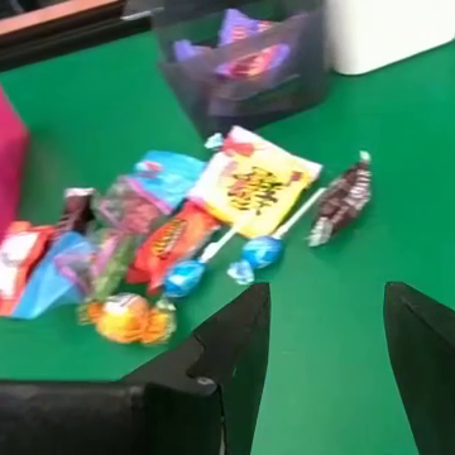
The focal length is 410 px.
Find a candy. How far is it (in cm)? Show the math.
Location: (183, 223)
Edge pixels: (134, 282), (207, 209)
Apparent size = sqrt((207 - 134)**2 + (282 - 209)**2) = 103 px
Actual size ~ 7.1 cm
Depth = focal length * actual size / apparent size = 410 * 7.1 / 103 = 28.3 cm
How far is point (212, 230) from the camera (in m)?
0.289
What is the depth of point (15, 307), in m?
0.258
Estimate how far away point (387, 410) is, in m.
0.206
